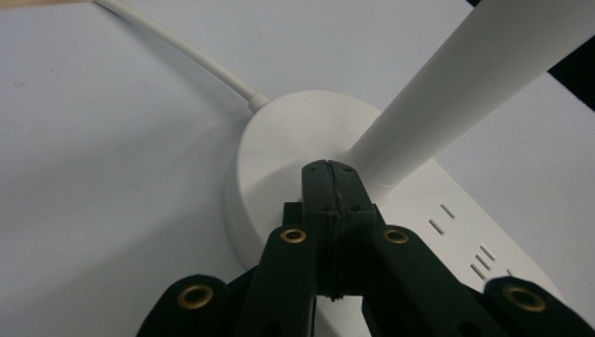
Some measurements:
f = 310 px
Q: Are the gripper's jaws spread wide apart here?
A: No, the jaws are closed together.
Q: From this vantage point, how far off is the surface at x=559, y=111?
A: 0.327 m.
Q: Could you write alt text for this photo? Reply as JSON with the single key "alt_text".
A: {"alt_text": "A closed black gripper in front of a white device with a rounded base, a thick white stem, a cable and narrow slots"}
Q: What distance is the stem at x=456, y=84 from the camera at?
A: 0.076 m.
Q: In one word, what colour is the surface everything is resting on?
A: White
